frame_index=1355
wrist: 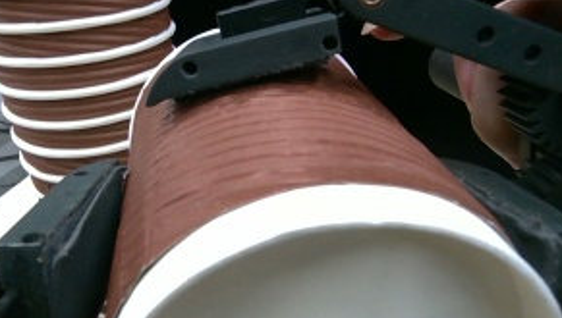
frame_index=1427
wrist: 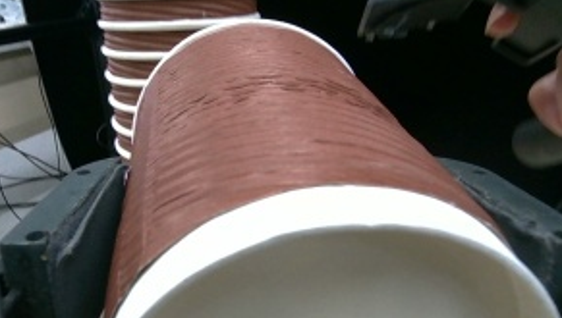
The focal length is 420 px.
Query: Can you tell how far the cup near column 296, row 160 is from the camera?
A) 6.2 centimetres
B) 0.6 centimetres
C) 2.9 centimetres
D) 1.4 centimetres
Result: A
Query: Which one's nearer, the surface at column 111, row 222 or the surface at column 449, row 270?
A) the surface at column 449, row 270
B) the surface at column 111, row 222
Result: A
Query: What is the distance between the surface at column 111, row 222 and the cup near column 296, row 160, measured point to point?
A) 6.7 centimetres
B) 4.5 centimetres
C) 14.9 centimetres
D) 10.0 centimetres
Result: B
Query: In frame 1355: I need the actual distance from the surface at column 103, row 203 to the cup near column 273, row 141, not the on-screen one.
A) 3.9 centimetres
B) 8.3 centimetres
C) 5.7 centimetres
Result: A
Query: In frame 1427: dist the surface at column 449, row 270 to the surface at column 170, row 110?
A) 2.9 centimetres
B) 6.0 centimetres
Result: B
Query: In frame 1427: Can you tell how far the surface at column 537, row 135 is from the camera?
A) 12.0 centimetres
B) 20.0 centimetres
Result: B
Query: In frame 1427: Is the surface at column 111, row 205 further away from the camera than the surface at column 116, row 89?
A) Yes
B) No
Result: B
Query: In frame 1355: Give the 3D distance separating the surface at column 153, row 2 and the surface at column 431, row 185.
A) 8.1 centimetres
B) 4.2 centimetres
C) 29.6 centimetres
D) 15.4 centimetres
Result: D
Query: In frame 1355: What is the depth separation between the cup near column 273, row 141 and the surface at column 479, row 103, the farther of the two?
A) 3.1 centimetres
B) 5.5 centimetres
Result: B
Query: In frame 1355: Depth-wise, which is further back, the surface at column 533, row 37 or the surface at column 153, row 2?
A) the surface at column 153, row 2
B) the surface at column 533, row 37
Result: A
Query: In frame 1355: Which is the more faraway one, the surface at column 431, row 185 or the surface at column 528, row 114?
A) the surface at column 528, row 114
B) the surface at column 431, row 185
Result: A
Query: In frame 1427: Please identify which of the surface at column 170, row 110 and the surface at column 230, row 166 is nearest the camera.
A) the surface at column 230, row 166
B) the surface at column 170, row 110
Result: A
